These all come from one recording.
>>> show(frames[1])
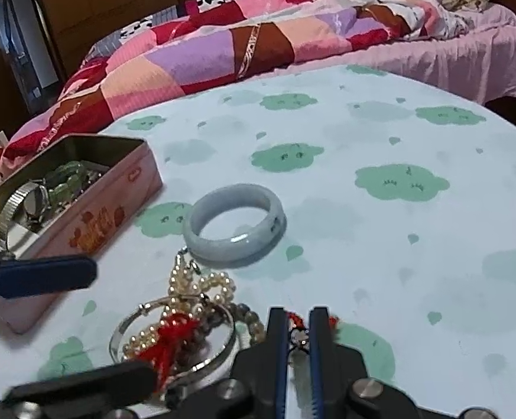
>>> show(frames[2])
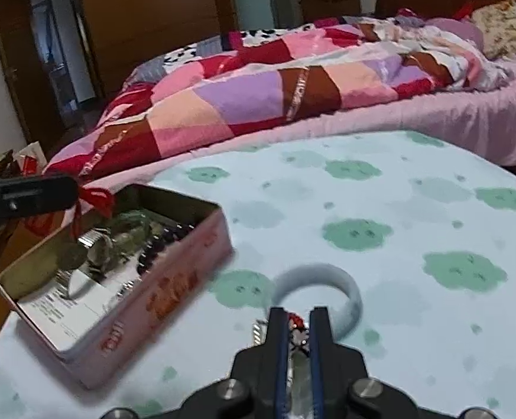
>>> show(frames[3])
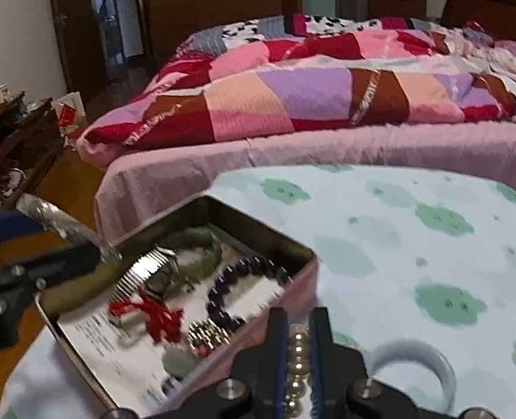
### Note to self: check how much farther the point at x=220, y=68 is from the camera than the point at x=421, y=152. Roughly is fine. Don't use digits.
twenty-three centimetres

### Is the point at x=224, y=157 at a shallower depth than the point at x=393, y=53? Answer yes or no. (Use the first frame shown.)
yes

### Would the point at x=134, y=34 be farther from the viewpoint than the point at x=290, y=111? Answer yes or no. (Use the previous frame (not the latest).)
yes

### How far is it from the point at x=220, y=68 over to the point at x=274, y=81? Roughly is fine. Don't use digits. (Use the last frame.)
twenty-eight centimetres

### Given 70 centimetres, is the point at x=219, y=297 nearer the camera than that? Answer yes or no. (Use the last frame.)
yes

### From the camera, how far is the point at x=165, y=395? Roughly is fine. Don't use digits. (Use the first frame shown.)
fifteen centimetres

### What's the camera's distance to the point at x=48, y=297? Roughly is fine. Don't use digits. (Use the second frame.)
thirty-one centimetres

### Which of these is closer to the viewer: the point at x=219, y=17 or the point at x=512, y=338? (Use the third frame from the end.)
the point at x=512, y=338

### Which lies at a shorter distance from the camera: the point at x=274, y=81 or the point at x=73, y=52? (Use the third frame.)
the point at x=274, y=81

